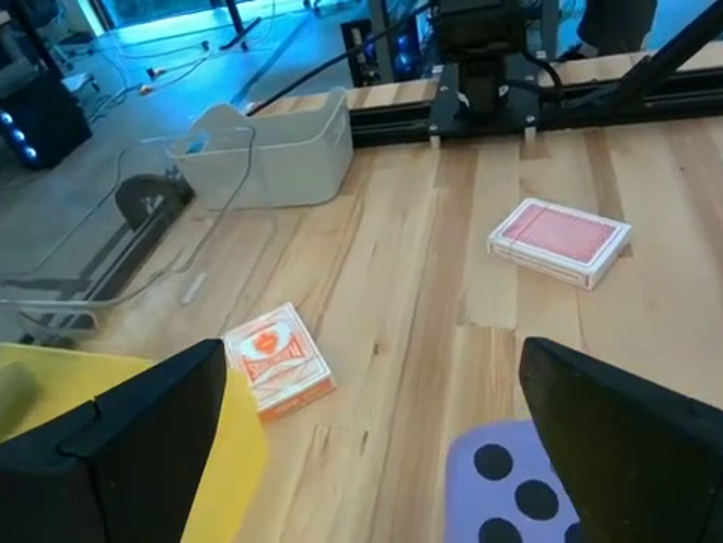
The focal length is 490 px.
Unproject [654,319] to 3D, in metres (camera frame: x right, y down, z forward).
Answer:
(0.205, 0.033, 0.350)

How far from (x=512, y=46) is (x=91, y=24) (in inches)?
215.35

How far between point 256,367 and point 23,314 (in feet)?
0.61

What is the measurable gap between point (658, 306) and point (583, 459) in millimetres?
320

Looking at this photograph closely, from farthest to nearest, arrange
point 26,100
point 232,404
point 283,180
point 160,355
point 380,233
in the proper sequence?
point 26,100
point 283,180
point 380,233
point 160,355
point 232,404

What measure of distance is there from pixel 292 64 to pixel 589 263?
10.653ft

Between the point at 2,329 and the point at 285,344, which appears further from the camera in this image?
the point at 2,329

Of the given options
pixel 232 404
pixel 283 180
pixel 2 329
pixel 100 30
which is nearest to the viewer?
pixel 232 404

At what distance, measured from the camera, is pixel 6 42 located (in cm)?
310.5

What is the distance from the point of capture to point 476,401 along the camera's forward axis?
0.33 m

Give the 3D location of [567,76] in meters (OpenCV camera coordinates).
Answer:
(0.266, -0.253, 0.647)

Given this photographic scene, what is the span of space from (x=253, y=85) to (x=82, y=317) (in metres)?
3.13

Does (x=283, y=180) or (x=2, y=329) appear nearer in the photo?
(x=283, y=180)

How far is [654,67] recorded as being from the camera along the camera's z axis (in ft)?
1.64

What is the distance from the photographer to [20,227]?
2570mm

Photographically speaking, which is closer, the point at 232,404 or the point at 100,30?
the point at 232,404

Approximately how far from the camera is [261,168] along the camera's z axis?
1.726 feet

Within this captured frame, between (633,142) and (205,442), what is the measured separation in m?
0.54

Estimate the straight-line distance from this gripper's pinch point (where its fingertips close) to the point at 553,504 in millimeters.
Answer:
140

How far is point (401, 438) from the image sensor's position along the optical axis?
1.056 feet

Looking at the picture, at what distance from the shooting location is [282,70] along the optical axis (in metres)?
3.24

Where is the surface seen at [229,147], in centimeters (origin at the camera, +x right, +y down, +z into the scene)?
(-17.4, -16.3, 63.4)

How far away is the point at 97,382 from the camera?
36.5cm

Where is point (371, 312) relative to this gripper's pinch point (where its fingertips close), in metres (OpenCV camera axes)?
(0.003, 0.015, 0.300)

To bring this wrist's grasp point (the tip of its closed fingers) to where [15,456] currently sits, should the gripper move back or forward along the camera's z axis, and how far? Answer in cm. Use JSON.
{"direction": "back", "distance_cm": 5.5}

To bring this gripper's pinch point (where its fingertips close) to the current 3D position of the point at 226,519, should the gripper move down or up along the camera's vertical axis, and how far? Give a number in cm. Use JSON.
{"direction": "down", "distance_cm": 12.7}

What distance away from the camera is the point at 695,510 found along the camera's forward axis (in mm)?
65
